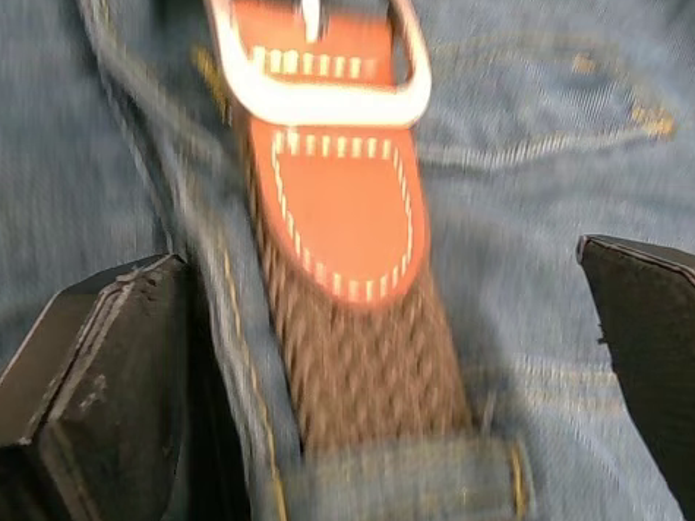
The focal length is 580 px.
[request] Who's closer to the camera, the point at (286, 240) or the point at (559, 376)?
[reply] The point at (286, 240) sits closer.
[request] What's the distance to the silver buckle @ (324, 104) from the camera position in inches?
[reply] Its depth is about 3.9 inches.
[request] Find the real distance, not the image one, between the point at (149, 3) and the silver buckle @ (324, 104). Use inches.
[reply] ~1.7 inches
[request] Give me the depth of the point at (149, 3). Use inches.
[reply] The camera is 4.5 inches from the point at (149, 3).
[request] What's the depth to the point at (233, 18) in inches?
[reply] The point at (233, 18) sits about 3.8 inches away.
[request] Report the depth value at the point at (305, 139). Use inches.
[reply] 3.9 inches.
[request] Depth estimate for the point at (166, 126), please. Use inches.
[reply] Approximately 4.1 inches.
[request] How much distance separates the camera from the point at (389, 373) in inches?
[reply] Its depth is about 3.7 inches.
